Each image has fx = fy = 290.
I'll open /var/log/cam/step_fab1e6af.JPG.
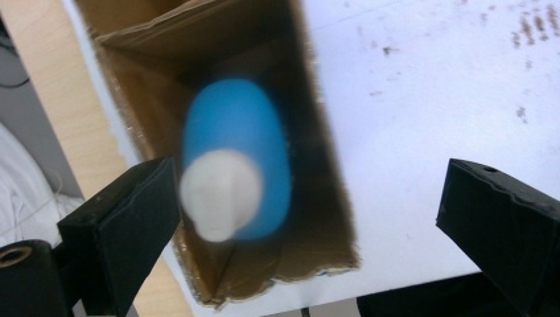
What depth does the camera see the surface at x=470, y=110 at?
~28.0 cm

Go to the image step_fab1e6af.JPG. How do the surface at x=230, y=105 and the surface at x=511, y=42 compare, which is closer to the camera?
the surface at x=230, y=105

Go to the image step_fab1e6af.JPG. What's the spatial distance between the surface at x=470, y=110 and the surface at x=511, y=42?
~6.8 cm

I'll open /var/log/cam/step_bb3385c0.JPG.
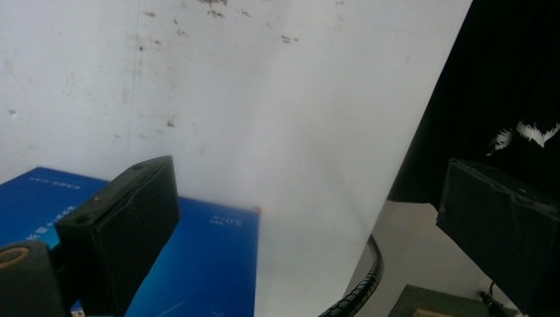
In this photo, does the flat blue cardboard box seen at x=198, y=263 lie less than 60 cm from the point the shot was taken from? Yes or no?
yes

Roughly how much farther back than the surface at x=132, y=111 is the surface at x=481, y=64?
~8.6 cm

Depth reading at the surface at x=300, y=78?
~28.7 cm

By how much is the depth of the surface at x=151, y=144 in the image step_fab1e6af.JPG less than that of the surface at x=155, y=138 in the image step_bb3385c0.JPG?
14.7 cm

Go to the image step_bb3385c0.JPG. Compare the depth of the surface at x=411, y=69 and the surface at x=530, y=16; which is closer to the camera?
the surface at x=411, y=69

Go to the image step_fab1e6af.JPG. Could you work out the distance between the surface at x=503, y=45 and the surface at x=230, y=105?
~27.7 cm

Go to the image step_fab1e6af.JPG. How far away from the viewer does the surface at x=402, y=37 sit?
~27.1 cm

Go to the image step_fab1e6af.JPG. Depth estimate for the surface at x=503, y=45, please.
~26.5 cm

